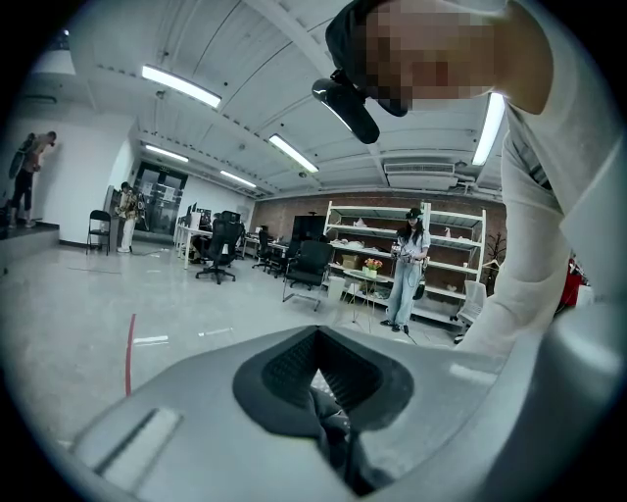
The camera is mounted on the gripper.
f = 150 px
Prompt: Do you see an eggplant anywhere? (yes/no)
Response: No.

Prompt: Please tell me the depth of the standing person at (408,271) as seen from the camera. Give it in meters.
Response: 1.66 m.

